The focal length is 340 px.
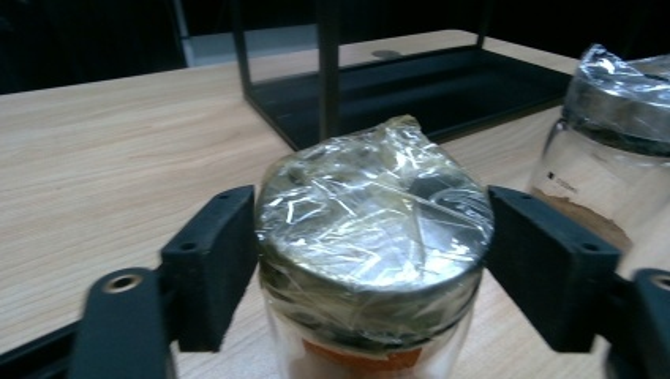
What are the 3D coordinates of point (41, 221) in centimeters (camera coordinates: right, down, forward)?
(-16.7, 1.8, 19.4)

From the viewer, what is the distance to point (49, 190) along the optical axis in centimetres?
21.9

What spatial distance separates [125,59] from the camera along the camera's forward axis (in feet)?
5.23

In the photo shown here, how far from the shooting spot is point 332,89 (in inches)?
7.92

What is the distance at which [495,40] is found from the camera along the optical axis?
571mm

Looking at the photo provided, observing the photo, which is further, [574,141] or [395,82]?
[395,82]

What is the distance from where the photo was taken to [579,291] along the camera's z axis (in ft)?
0.21

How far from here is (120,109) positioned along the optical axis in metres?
0.33

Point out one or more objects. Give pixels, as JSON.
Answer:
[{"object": "foil-capped jar", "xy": [372, 253]}]

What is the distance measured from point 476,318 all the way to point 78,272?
0.623ft

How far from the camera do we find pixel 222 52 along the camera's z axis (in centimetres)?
154.1

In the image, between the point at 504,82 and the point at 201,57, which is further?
the point at 201,57

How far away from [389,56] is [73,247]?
446mm

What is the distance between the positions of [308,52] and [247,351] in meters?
0.45

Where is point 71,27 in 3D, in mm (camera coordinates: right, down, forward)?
(-1154, -716, 1496)

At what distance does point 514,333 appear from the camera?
146 mm

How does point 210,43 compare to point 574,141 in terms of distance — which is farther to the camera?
point 210,43
